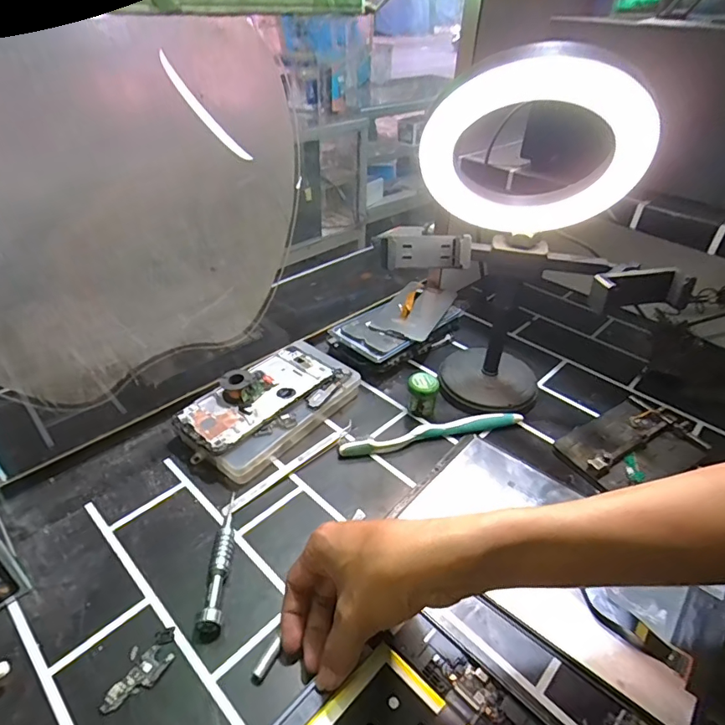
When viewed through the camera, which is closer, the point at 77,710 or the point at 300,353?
the point at 77,710

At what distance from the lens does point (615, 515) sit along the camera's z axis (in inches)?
9.77

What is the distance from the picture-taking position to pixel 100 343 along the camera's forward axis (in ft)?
1.356

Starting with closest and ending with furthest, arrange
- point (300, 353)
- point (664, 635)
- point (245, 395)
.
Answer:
point (664, 635) → point (245, 395) → point (300, 353)

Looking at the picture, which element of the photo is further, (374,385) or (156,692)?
(374,385)

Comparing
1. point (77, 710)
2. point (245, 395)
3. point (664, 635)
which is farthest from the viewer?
point (245, 395)

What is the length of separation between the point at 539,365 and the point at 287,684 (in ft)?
1.394

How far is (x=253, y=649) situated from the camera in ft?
1.047

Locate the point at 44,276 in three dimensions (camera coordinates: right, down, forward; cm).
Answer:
(-24.0, -6.5, 36.6)

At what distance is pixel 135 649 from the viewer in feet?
1.042

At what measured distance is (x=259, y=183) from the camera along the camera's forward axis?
462 millimetres

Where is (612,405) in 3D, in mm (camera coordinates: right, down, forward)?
(269, 46, 522)

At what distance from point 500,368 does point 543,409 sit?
0.212 feet

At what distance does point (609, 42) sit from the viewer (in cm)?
45.7

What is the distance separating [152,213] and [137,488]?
0.772ft

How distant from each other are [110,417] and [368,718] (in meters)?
0.373

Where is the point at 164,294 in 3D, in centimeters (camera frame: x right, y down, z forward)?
(-17.9, -6.2, 43.8)

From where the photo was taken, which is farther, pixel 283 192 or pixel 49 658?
pixel 283 192

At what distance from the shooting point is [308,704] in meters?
0.291

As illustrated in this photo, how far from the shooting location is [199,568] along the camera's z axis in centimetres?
36.4

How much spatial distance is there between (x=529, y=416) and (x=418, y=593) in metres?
0.293

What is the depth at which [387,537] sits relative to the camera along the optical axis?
266 millimetres
